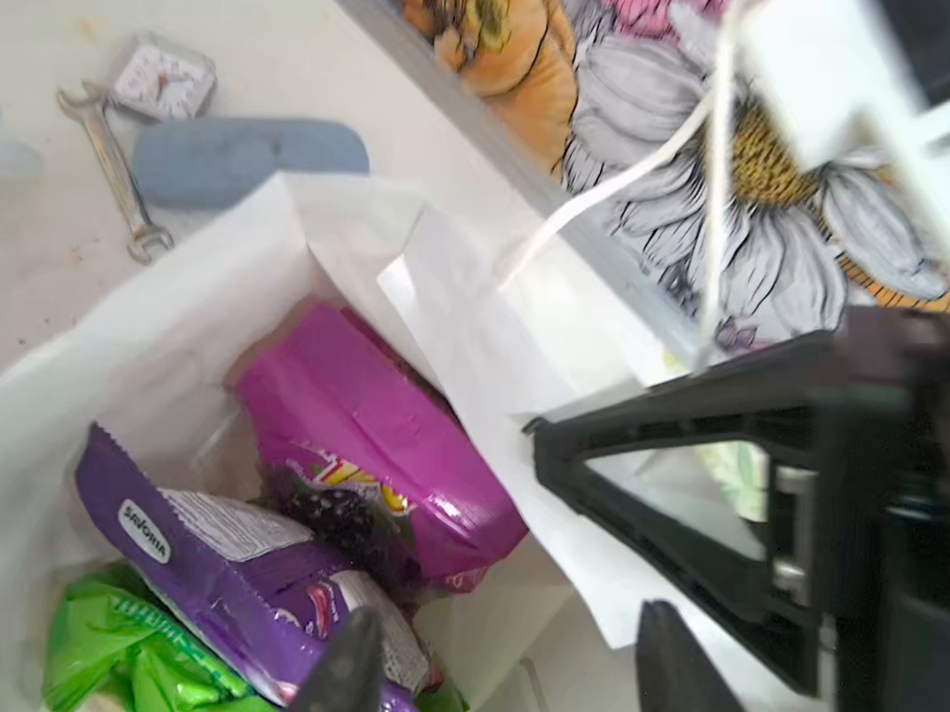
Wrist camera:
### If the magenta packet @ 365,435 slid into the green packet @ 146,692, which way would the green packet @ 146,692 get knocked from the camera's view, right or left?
Left.

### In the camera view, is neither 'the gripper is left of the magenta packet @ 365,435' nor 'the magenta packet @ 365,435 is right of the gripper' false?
No.

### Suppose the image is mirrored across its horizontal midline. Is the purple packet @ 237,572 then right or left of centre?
Left.

